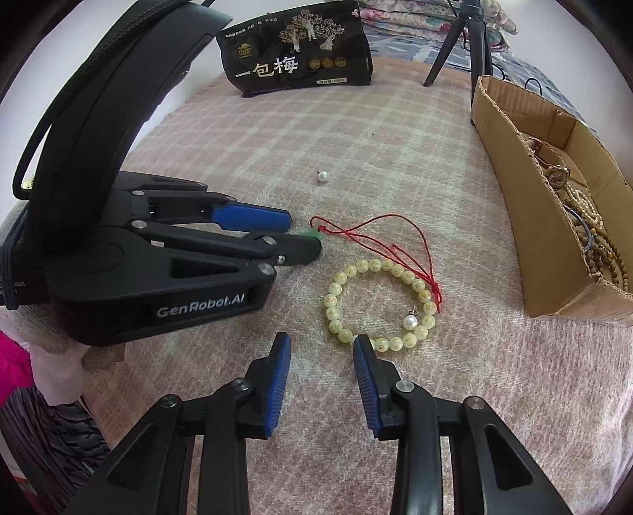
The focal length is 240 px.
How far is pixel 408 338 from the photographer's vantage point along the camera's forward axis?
0.398 feet

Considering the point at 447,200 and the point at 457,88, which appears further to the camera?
the point at 457,88

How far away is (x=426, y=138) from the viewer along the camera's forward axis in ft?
0.641

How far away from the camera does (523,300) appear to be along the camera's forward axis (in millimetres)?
115

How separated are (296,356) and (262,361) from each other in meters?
0.044

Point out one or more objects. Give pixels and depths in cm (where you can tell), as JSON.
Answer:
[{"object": "pale yellow bead bracelet", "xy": [379, 303]}, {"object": "long cardboard box", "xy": [526, 190]}, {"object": "pearl earring", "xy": [410, 322], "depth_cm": 12.5}]

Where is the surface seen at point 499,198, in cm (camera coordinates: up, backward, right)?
(6.2, -15.0, 14.6)

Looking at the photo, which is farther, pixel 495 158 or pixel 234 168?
pixel 234 168

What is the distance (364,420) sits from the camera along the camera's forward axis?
4.28 inches

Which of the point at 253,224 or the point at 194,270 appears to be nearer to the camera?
the point at 194,270

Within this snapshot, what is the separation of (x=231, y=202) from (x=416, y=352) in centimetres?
13.8

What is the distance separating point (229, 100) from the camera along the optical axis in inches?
13.12

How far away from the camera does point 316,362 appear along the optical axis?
0.417ft

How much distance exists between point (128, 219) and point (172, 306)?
43 mm

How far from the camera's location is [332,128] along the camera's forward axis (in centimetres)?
22.4

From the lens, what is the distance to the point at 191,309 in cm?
6.8

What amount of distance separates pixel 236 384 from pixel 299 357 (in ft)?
0.196

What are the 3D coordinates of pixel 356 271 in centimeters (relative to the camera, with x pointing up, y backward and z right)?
(0.2, -14.4, 2.2)
